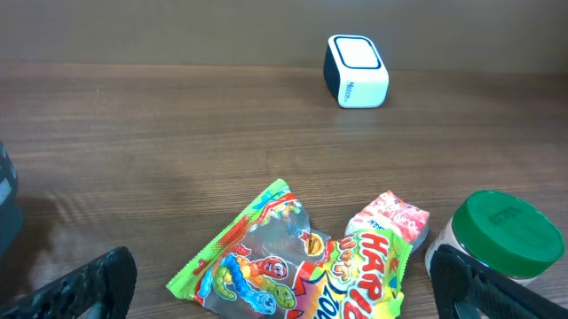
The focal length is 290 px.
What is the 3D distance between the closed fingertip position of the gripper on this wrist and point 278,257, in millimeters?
124

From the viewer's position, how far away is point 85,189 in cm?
30.5

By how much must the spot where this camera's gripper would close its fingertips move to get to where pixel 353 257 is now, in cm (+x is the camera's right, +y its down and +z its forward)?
(5.2, 3.9, 11.9)

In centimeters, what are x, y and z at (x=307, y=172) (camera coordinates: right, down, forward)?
(2.8, 1.5, 36.2)

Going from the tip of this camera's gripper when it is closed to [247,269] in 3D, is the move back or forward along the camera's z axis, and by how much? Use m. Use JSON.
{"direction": "forward", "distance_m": 0.113}

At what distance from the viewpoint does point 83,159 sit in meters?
0.339

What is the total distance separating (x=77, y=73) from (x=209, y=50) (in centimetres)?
23.1

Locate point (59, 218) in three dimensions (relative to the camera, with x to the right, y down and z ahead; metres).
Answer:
(-0.218, 0.056, 0.274)

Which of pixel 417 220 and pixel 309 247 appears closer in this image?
pixel 309 247

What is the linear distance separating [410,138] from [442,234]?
224mm

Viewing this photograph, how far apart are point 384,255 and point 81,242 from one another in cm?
26.3

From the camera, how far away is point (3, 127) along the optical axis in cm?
37.0

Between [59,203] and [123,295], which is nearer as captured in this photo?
[123,295]

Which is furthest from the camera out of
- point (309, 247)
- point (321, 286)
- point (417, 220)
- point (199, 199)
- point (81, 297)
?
point (199, 199)

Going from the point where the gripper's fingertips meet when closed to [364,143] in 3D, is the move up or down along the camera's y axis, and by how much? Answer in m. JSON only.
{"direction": "up", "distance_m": 0.059}

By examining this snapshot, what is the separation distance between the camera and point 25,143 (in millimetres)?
351

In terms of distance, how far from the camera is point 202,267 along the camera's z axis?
234 mm

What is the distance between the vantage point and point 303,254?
24.0 centimetres

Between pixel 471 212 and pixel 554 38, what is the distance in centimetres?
75.8

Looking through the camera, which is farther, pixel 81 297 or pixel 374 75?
pixel 374 75

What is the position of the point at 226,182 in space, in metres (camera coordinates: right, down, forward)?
(-0.068, 0.026, 0.333)

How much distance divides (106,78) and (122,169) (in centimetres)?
25.4

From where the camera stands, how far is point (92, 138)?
1.215ft

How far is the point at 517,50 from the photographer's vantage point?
68.6 centimetres

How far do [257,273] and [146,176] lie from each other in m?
0.195

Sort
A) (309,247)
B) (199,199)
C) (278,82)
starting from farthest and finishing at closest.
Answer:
(278,82) > (199,199) > (309,247)

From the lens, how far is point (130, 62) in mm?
549
